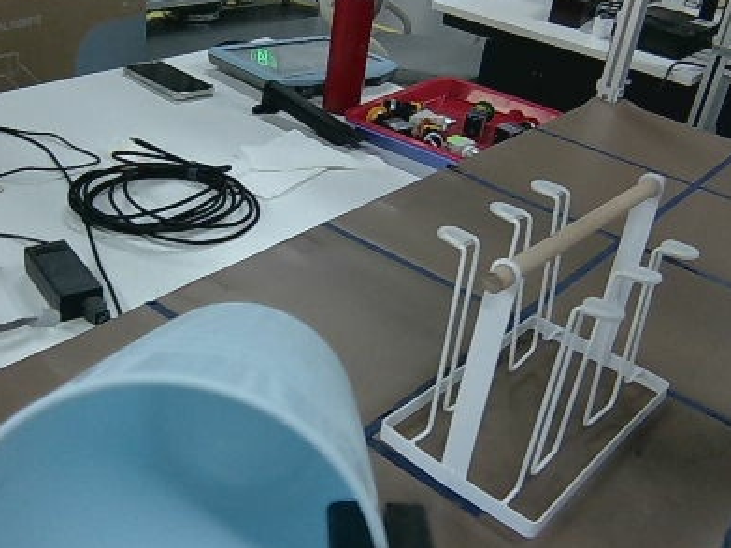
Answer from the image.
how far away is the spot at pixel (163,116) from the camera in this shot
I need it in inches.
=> 51.5 inches.
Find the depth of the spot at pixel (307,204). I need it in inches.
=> 44.1 inches.
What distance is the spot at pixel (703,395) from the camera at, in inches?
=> 29.6 inches.
